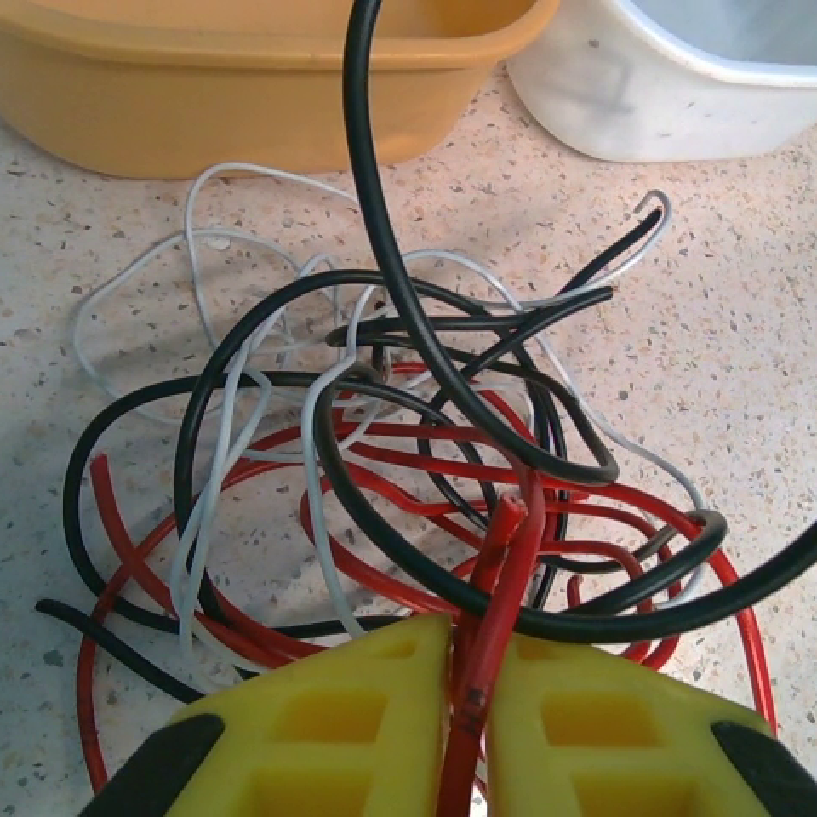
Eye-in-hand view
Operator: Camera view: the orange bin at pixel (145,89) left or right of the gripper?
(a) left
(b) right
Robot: a
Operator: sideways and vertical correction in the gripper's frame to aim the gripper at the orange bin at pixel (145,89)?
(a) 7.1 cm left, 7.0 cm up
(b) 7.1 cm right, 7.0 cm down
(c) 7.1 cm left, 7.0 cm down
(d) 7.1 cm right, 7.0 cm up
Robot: a
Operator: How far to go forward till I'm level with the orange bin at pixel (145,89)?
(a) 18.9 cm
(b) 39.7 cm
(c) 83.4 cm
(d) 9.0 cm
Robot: d
